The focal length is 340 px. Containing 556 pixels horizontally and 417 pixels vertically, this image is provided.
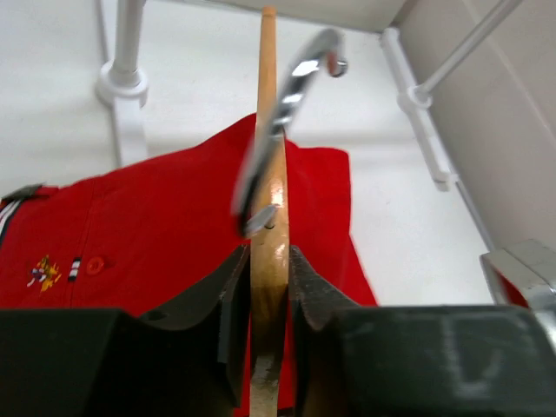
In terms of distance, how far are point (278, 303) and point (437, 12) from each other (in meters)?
0.792

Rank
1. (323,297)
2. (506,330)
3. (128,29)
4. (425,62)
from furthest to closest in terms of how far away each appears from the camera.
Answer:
(425,62) → (128,29) → (323,297) → (506,330)

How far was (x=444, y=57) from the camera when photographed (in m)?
0.679

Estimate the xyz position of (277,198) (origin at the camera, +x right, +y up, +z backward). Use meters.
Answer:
(-0.001, 0.005, -0.115)

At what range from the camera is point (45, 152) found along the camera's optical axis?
0.367 metres

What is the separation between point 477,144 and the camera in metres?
0.641

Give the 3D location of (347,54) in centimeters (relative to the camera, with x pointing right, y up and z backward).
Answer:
(13.2, 31.2, -66.3)

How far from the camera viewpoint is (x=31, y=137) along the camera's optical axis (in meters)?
0.368

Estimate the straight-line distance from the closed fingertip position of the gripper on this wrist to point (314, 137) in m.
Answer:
0.411

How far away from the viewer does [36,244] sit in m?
0.311

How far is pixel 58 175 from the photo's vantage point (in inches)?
14.27

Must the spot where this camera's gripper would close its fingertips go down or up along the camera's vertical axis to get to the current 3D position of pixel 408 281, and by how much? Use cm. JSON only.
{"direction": "down", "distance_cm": 8.3}

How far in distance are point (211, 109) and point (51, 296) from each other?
30.5cm

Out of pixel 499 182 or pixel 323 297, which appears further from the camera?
pixel 499 182

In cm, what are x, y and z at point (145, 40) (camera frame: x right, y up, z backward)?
(-19.4, 24.9, -48.4)

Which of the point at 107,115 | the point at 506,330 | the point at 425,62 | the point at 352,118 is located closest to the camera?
the point at 506,330

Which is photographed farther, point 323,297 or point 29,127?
point 29,127

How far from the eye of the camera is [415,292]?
0.486 metres

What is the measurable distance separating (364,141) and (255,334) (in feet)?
1.702

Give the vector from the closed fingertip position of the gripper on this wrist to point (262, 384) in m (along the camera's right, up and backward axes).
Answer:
(0.000, -0.040, 0.039)

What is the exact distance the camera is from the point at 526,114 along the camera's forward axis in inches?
22.14

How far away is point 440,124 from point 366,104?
192 mm

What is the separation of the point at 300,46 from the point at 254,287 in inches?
23.92

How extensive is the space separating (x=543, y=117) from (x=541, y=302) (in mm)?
573

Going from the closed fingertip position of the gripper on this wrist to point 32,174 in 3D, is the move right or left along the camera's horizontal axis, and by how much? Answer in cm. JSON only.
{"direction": "left", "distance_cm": 25.5}

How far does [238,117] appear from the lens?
491mm
